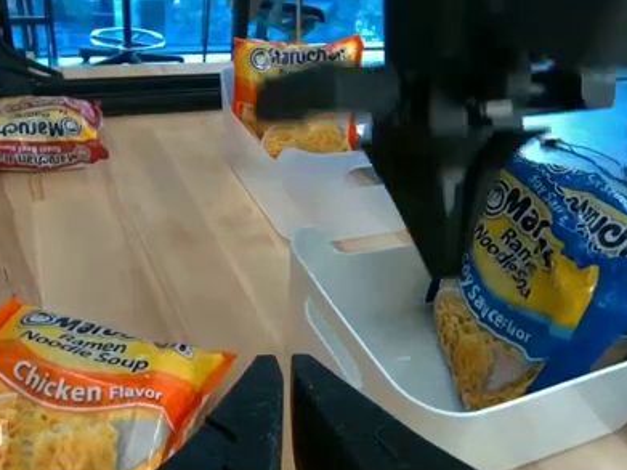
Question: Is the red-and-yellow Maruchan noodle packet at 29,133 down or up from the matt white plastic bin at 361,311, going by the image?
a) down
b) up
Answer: b

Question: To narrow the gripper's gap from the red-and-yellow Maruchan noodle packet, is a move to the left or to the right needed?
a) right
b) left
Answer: b

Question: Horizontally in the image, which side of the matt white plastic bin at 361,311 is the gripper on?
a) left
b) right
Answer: a

